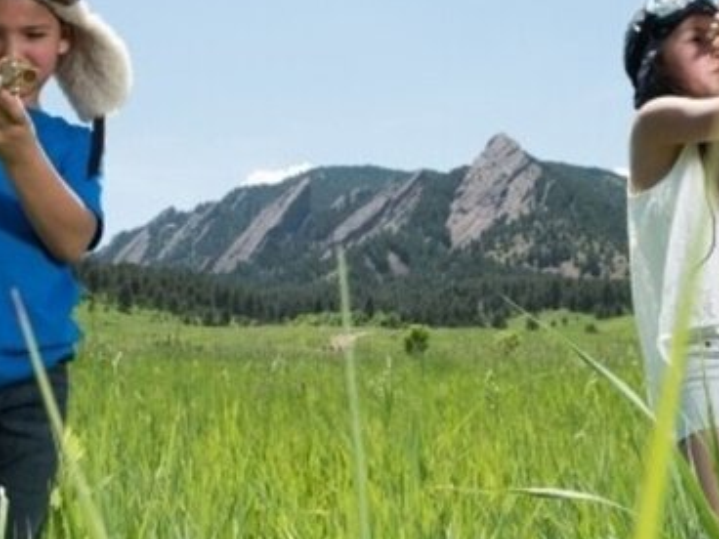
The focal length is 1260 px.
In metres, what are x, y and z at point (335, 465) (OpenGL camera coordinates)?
(-0.09, -0.76, -4.88)

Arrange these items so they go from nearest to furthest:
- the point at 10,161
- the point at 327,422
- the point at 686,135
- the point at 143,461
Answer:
the point at 10,161
the point at 686,135
the point at 143,461
the point at 327,422

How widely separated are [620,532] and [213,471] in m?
1.88

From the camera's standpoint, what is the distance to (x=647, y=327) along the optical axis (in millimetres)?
3373

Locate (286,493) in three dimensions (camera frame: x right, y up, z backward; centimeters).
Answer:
(-23, -71, -402)

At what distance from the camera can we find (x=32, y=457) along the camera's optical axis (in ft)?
9.13

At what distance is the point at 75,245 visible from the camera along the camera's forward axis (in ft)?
9.06

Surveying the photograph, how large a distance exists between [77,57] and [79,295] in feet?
2.04

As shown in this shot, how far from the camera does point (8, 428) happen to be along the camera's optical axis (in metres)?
2.80

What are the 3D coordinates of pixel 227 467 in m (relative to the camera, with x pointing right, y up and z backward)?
(-0.45, -0.69, -4.41)

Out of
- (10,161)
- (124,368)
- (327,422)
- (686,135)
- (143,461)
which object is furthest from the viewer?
(124,368)

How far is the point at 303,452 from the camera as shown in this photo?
5.42 metres

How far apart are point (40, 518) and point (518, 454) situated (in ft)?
7.61

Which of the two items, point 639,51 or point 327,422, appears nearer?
point 639,51

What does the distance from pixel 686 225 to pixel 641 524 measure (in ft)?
9.81

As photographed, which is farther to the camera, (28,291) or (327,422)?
(327,422)

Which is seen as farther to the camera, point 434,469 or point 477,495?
point 434,469

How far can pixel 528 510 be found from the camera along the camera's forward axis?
3.32m

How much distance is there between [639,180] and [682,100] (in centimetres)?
32

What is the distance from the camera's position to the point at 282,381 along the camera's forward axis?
38.2ft

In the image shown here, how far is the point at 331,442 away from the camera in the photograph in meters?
5.70

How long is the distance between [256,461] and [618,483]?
1849 mm

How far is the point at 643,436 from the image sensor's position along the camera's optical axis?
2757mm
